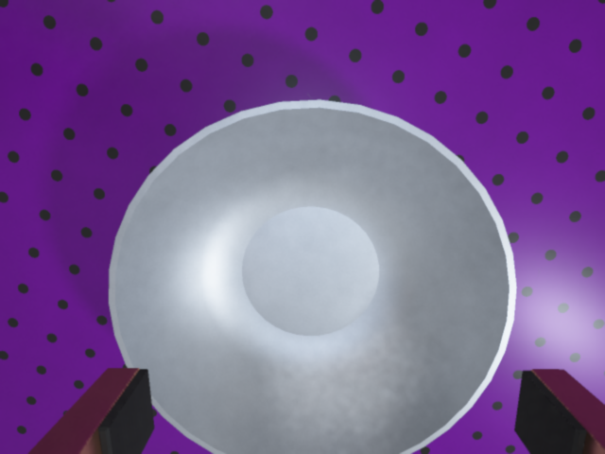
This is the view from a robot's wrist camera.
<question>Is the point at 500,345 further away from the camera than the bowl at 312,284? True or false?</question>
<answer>false</answer>
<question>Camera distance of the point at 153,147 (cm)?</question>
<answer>22.2</answer>
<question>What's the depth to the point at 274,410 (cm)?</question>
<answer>23.0</answer>
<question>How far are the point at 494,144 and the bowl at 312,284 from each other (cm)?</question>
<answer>12.8</answer>
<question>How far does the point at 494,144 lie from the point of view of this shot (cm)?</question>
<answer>21.9</answer>
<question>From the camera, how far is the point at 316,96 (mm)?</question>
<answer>214</answer>
